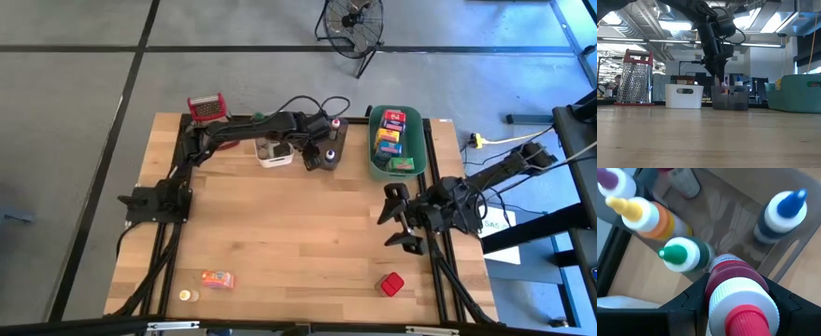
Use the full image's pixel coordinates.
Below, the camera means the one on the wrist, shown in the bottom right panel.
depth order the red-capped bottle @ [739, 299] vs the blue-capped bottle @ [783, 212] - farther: the blue-capped bottle
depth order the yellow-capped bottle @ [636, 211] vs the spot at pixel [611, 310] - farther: the yellow-capped bottle @ [636, 211]
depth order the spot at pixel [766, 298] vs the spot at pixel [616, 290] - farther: the spot at pixel [616, 290]
